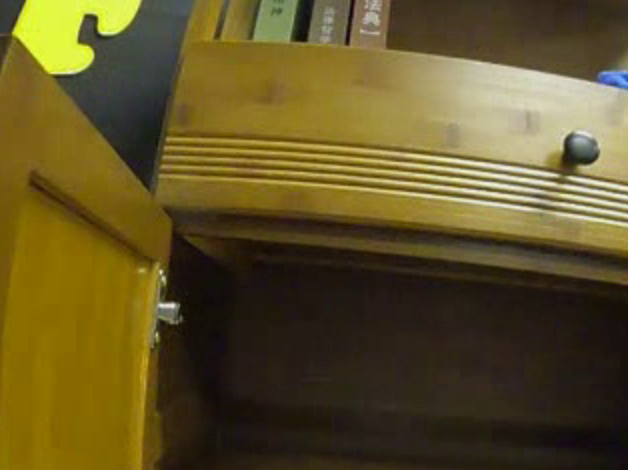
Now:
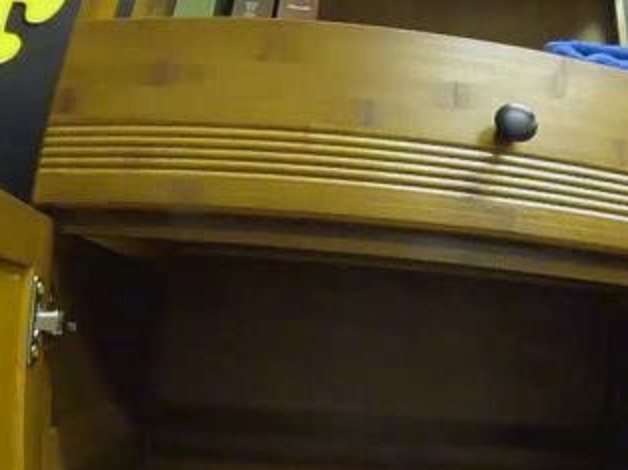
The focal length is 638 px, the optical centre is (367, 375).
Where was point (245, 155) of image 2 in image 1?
[347, 171]
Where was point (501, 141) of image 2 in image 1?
[567, 163]
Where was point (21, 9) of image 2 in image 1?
[92, 21]
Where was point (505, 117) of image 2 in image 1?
[571, 142]
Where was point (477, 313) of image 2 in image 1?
[529, 319]
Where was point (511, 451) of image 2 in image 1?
[558, 449]
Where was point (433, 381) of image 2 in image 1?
[488, 382]
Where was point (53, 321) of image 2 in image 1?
[171, 311]
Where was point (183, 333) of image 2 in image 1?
[255, 333]
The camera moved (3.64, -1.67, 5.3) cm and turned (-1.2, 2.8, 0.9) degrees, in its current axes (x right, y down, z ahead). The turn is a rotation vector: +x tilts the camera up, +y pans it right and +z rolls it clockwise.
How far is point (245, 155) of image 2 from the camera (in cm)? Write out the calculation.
Match in image 1: (347, 171)
Lens distortion: too large to triangulate
Depth by eye ≈ 35.2 cm
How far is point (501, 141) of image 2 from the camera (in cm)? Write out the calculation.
Match in image 1: (567, 163)
Lens distortion: too large to triangulate
Depth by eye ≈ 36.2 cm
